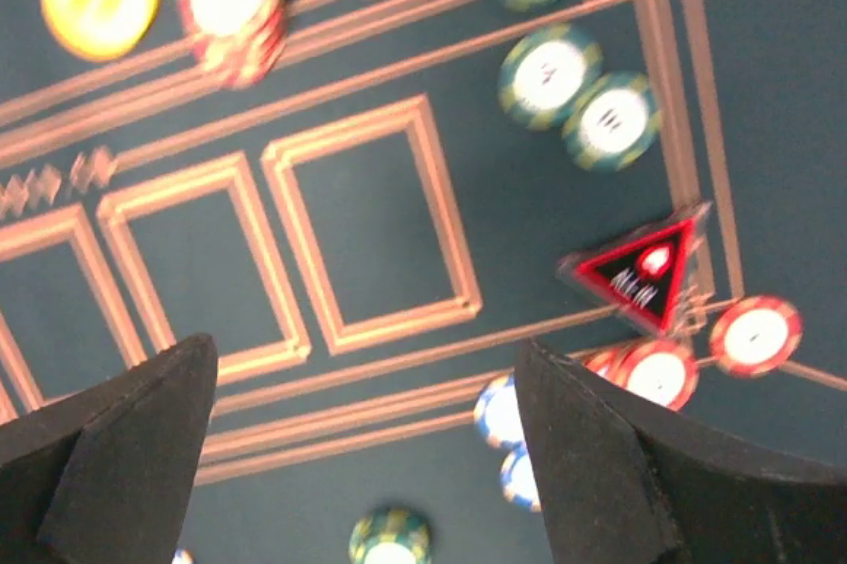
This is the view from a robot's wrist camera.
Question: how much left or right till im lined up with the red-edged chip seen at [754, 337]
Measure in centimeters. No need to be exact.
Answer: 19 cm to the right or so.

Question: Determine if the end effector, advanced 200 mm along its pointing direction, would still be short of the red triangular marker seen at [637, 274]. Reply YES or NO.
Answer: NO.

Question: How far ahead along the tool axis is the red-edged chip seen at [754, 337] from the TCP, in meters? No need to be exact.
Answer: That'd be 0.07 m.

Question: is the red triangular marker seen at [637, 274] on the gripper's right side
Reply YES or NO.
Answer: YES.

